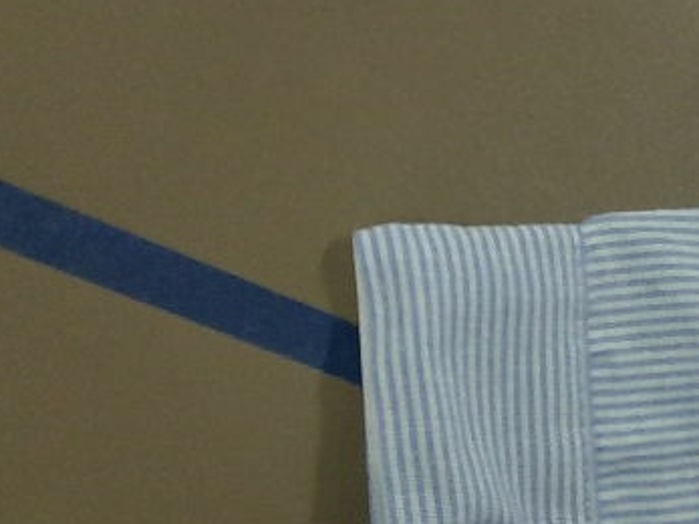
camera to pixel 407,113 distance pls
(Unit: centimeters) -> 17.1 centimeters
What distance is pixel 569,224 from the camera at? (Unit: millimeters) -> 176 millimeters
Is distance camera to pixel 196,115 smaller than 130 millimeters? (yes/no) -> no
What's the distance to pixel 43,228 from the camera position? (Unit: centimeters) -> 15.6 centimeters
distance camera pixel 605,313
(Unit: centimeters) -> 17.5 centimeters
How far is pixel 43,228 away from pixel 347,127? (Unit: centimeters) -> 5.4 centimeters
